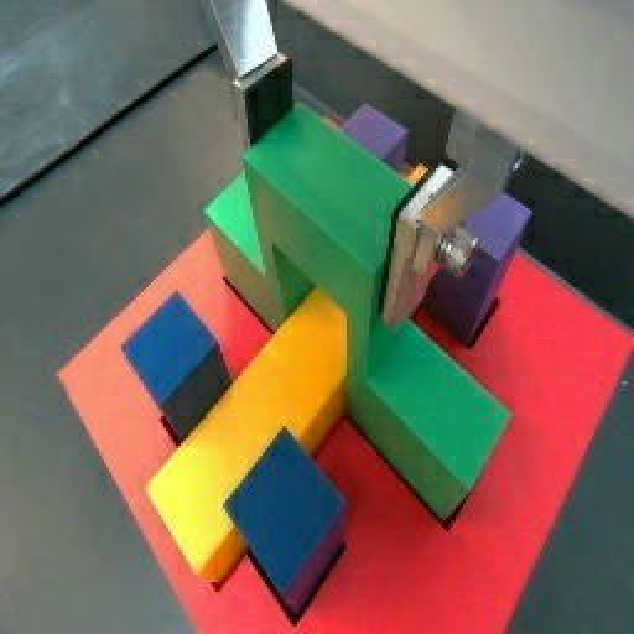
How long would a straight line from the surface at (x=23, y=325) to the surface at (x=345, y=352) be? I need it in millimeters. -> They're about 271 mm apart.
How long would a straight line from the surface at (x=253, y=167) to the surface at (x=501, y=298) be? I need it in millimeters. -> They're about 157 mm apart.
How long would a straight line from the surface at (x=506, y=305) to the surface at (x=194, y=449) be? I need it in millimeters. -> They're about 178 mm apart.
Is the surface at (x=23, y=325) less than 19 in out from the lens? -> yep
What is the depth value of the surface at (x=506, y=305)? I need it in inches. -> The depth is 8.7 in.
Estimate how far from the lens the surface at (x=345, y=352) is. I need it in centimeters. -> Maybe 18.3 cm.
